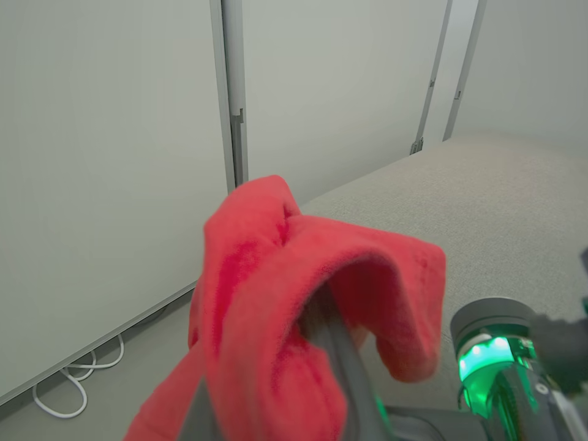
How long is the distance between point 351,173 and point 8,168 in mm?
997

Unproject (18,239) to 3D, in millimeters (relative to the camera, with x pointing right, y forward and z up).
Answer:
(-452, 472, -32)

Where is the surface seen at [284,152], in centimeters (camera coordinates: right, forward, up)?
(-2.7, 86.8, 19.8)

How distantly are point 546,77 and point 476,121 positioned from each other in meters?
0.27

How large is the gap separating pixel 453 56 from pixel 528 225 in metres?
1.00

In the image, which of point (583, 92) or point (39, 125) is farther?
point (583, 92)

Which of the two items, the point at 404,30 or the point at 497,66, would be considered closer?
the point at 404,30

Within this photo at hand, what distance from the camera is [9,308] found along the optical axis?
498 millimetres

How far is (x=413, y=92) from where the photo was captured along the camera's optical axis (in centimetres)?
122.6

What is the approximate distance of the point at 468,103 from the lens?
1.25 meters

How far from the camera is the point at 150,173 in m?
0.60

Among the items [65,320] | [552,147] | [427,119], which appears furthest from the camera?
[427,119]

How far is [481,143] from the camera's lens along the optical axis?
3.227ft

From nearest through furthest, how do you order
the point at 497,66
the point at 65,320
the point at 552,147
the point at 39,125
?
1. the point at 39,125
2. the point at 65,320
3. the point at 552,147
4. the point at 497,66

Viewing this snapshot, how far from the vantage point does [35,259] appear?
50.2 cm

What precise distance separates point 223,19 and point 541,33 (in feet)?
3.57

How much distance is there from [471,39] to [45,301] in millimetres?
1571

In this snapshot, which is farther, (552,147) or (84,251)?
(552,147)

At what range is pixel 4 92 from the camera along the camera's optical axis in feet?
1.29

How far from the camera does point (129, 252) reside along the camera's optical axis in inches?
24.87

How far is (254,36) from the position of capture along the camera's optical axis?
0.65m

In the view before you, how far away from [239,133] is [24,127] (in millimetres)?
415

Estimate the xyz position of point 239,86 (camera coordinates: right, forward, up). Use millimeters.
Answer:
(-124, 677, 309)
